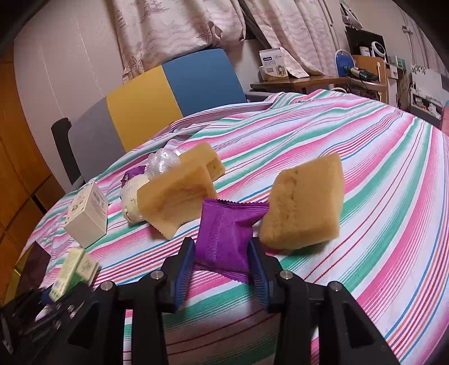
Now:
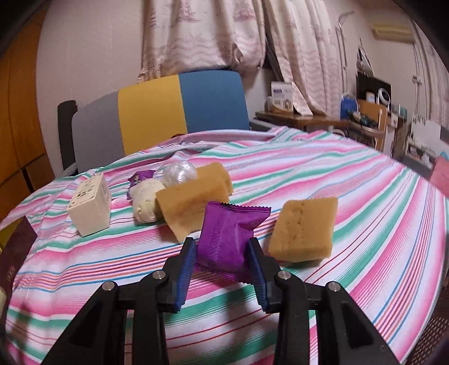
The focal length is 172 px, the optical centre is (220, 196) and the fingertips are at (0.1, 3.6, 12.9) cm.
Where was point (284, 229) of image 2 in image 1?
[275, 208]
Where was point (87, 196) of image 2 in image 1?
[79, 208]
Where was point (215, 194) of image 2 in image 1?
[193, 180]
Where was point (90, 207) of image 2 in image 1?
[83, 218]
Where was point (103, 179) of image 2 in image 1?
[94, 187]
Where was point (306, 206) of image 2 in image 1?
[300, 173]
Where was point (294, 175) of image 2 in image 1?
[293, 139]
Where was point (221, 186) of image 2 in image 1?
[200, 169]
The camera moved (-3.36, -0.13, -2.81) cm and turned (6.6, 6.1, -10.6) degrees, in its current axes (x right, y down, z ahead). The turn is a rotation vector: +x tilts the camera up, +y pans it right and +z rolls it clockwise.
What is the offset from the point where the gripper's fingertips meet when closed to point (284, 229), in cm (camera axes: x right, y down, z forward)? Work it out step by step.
Match in image 1: (275, 208)
Lens distortion: small
Without the rotation = (275, 208) rotated by (-6.6, -6.1, 10.6) degrees = (251, 236)
Shift in x = 251 − 284 = -33 px
Pixels from centre = 251 − 220 = 31 px
Depth = (focal length × move right − pixels from centre × move ahead) ÷ shift = (172 × (-3.36) − 31 × (-2.81)) ÷ (-33) = (-577.92 − (-87.11)) ÷ (-33) = -490.81 ÷ (-33) = 14.9 cm
Right of the camera ≈ 5.8 cm
Down from the camera ≈ 3.0 cm
From the fingertips = (right, down, depth) − fingertips = (5.8, 3.0, 14.9) − (0.1, 3.6, 12.9) = (5.7, -0.6, 2.0) cm
Between the fingers? no
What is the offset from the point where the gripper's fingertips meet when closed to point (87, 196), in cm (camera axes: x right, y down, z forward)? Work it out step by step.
Match in image 1: (79, 208)
Lens distortion: too large to triangulate
Estimated depth ≈ 18.6 cm
Right of the camera ≈ -18.4 cm
Down from the camera ≈ 0.0 cm
From the fingertips = (right, down, depth) − fingertips = (-18.4, 0.0, 18.6) − (0.1, 3.6, 12.9) = (-18.5, -3.6, 5.7) cm
Between the fingers? no
